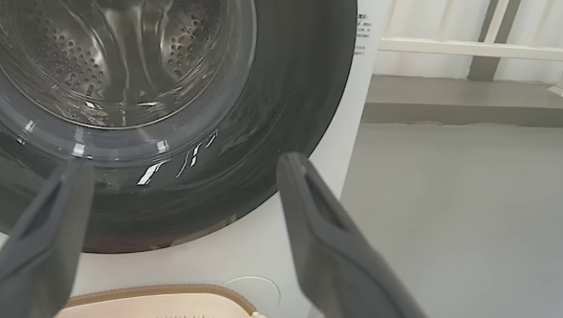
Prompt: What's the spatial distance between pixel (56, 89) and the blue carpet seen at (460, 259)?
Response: not in this picture

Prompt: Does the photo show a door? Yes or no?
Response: yes

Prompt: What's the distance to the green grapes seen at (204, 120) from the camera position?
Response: not in frame

